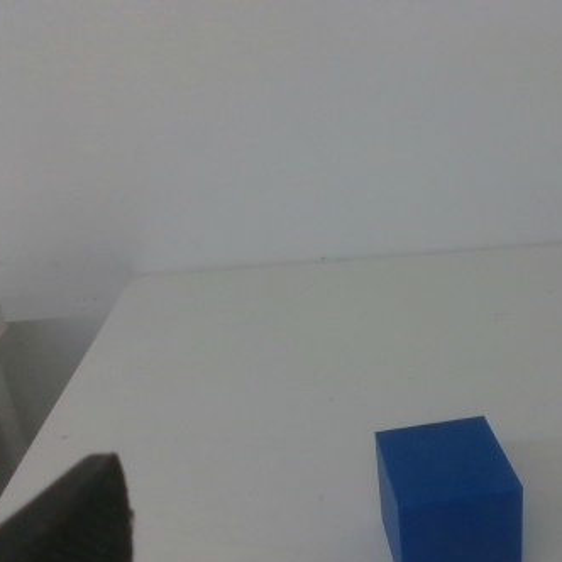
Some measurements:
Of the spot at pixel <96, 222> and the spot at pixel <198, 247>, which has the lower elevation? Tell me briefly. The spot at pixel <198, 247> is lower.
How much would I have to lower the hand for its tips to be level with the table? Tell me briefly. The drop is 17.3 centimetres.
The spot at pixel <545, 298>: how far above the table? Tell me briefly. It's 0.0 centimetres up.
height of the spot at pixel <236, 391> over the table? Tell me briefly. It's 0.0 centimetres up.
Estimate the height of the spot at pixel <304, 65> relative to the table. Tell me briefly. Its height is 16.3 centimetres.
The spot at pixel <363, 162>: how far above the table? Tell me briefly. It's 8.4 centimetres up.
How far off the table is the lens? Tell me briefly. The camera is at 25.1 centimetres.
